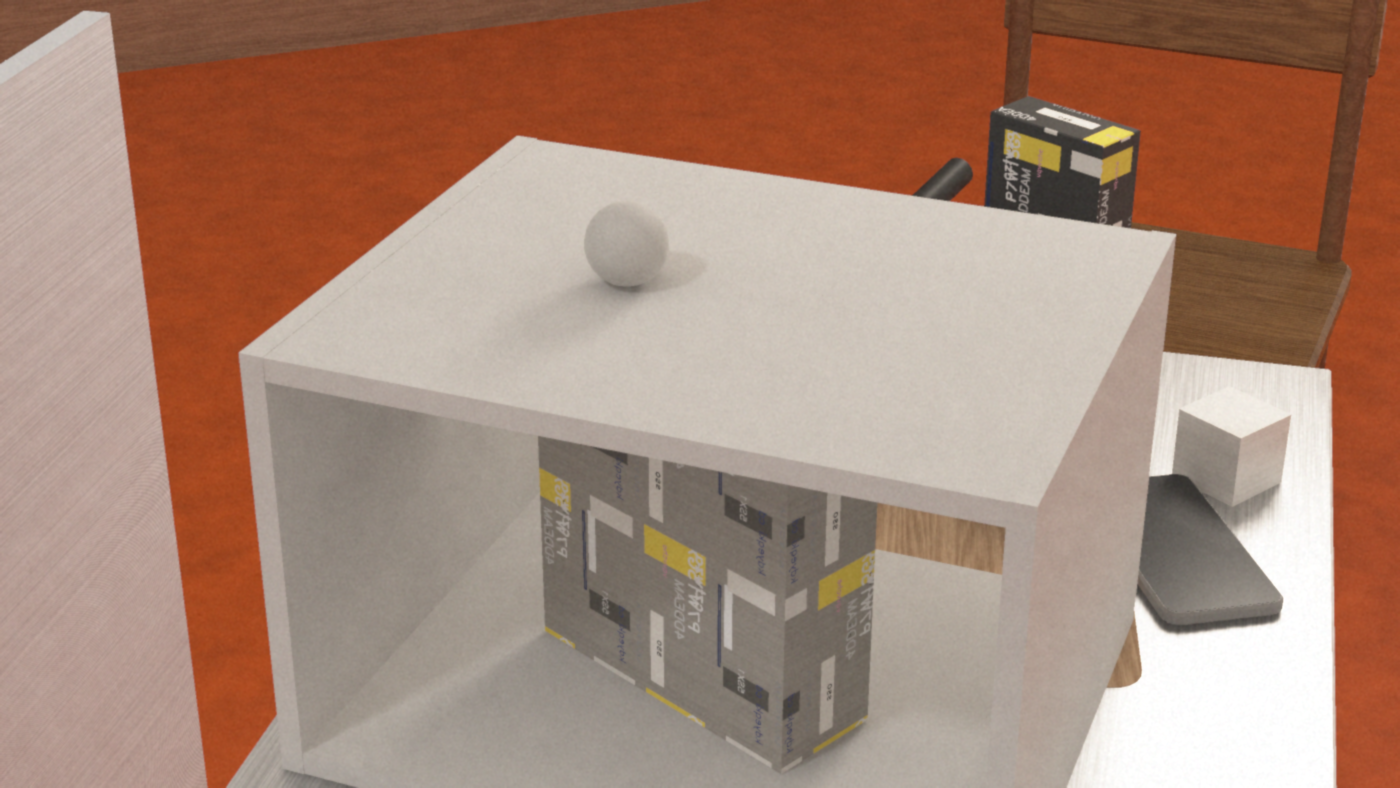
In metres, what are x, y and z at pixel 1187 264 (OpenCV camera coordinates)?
(0.556, -0.148, 2.535)

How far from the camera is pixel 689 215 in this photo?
43.97 inches

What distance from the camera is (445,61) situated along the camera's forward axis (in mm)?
4516

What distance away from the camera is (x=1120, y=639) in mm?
1166

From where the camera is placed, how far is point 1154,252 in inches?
42.39

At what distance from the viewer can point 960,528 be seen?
1.286 metres

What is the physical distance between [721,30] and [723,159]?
72.9 cm

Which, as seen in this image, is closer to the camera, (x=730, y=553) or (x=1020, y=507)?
(x=1020, y=507)

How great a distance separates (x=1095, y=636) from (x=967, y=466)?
8.69 inches

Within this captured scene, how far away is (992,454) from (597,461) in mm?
250

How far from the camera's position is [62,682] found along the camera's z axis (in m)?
1.622

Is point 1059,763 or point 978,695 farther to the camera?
point 978,695

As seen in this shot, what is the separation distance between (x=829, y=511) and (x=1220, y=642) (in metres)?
0.286

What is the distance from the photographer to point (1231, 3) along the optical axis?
8.094ft

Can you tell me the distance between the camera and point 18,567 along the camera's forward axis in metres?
1.540

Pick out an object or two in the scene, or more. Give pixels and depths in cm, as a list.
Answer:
- ball (626,243): 101.7 cm
- phone (1197,560): 124.0 cm

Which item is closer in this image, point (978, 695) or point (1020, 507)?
point (1020, 507)

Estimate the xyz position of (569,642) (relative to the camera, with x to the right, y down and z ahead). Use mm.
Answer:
(-68, 129, 1156)
